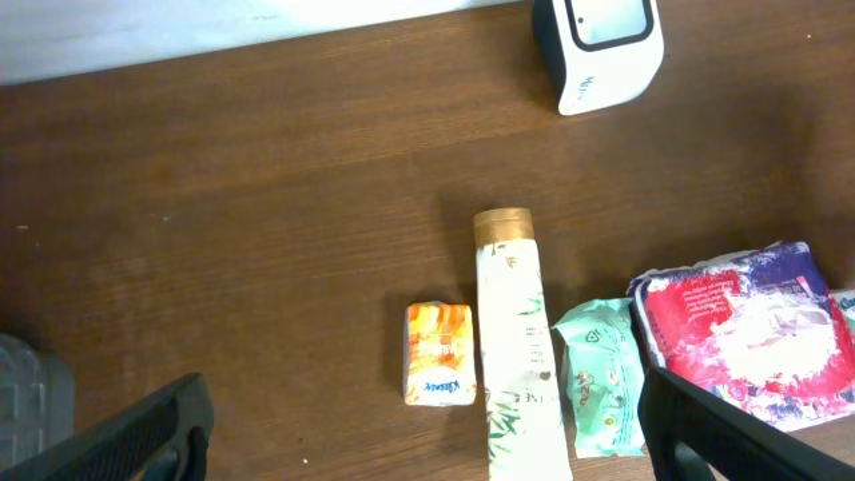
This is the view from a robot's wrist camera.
- If the gripper moves left in the camera's view, relative to the teal packet located at (601, 378) is it heading toward it or away from it?
- away from it
- Say someone nudges the teal packet located at (601, 378) straight away from the middle of the picture. Would it slide left or right?
- right
